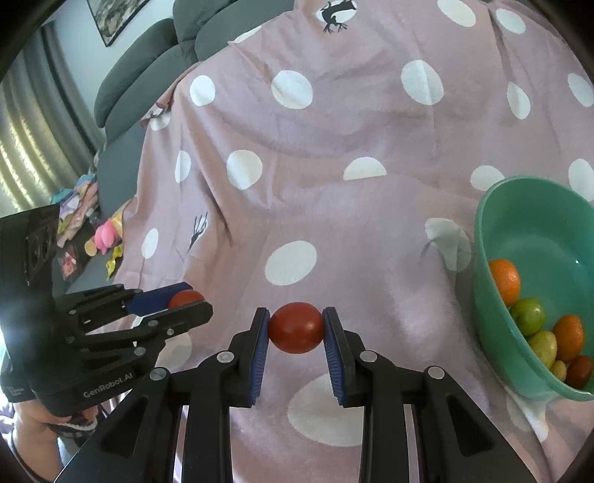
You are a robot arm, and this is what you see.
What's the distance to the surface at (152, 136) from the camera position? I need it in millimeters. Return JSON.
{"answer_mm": 429}

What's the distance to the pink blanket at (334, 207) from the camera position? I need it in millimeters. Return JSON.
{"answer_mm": 309}

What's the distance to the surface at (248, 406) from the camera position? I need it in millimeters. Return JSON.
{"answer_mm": 65}

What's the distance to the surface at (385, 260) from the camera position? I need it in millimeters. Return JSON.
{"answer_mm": 223}

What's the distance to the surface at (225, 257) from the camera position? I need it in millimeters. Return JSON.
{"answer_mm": 330}

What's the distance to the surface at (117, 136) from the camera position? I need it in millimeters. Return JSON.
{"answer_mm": 583}

